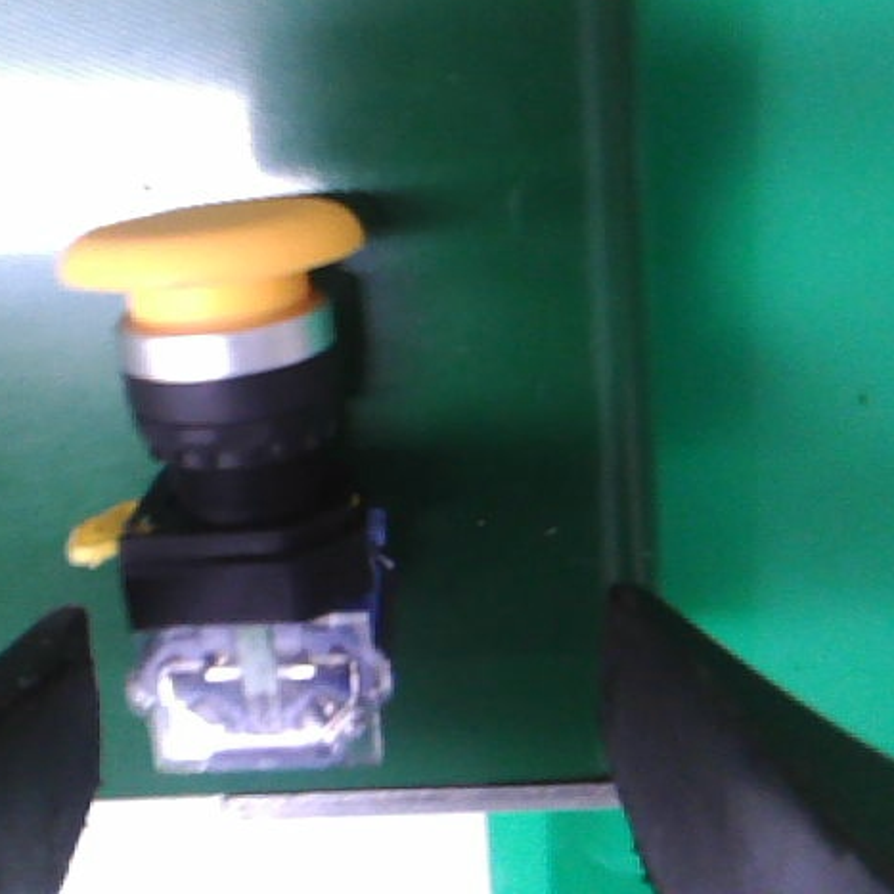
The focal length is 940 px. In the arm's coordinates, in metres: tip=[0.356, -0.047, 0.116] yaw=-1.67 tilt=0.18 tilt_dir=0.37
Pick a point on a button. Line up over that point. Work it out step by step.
Button: at (240, 473)
Spot straight below the gripper: (371, 609)
Offset right in the image ≈ -0.017 m
Offset up in the image ≈ 0.021 m
Image right, in the arm's axes = (cos(yaw), sin(yaw)) = (cos(-1.67), sin(-1.67)) = (-0.099, -0.995)
Image up, in the arm's axes = (-sin(yaw), cos(yaw)) = (0.995, -0.099)
Move = offset right · image right + offset up · image up = -0.017 · (-0.099, -0.995) + 0.021 · (0.995, -0.099) = (0.023, 0.015) m
Goal = tip + move = (0.356, -0.047) + (0.023, 0.015) = (0.379, -0.032) m
Distance to move = √(0.023² + 0.015²) = 0.027 m
Lined up to begin with (within 0.02 m)? 0.027 ≥ 0.02, so no
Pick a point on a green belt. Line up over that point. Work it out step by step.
Green belt: at (768, 263)
Spot straight below the gripper: (371, 609)
Offset right in the image ≈ 0.081 m
Offset up in the image ≈ 0.043 m
Image right, in the arm's axes = (cos(yaw), sin(yaw)) = (cos(-1.67), sin(-1.67)) = (-0.099, -0.995)
Image up, in the arm's axes = (-sin(yaw), cos(yaw)) = (0.995, -0.099)
Move = offset right · image right + offset up · image up = 0.081 · (-0.099, -0.995) + 0.043 · (0.995, -0.099) = (0.035, -0.085) m
Goal = tip + move = (0.356, -0.047) + (0.035, -0.085) = (0.391, -0.132) m
Distance to move = √(0.035² + (-0.085)²) = 0.092 m
Lined up to begin with (within 0.02 m)? 0.092 ≥ 0.02, so no
